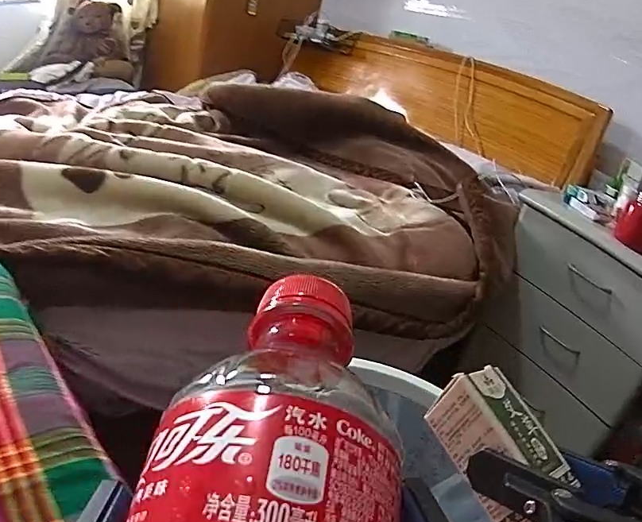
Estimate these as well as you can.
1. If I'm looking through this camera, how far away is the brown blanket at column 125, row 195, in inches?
26.2 inches
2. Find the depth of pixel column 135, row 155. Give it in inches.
30.2 inches
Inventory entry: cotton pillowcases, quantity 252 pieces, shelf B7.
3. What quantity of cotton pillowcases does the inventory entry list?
The entry lists 252 pieces.
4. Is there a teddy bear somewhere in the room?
Yes, there is.
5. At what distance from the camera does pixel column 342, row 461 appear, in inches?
3.6 inches
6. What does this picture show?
A gripper holds a red-labelled Coke bottle over a bin in a bedroom, with a rumpled brown and cream blanket on a bed behind it.
